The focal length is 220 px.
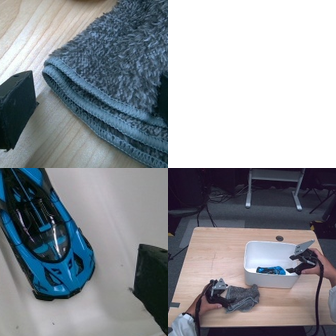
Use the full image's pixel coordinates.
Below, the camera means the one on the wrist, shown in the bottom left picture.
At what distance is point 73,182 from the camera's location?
0.860 ft

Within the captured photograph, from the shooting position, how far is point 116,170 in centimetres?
24.6

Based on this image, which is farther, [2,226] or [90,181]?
[90,181]

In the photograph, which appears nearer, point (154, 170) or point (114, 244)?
point (154, 170)

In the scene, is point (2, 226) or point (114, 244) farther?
point (114, 244)

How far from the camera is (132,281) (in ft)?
0.813

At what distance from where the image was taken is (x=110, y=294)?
0.789 ft

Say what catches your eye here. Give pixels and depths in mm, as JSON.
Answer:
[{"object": "tub", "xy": [162, 186], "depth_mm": 197}]

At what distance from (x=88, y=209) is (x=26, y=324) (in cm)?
14.1

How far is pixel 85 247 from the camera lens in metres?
0.214

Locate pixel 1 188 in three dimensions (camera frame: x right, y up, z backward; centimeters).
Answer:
(-7.8, 6.1, -20.1)

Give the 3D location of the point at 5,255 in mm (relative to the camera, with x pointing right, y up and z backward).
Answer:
(-81, -4, -222)

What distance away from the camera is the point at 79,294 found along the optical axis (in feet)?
0.764

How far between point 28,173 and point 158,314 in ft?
0.578

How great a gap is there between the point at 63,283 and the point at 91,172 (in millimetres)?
142

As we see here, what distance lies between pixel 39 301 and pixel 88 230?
0.095 meters

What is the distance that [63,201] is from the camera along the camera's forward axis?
253 mm

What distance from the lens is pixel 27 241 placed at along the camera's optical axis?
0.198 metres
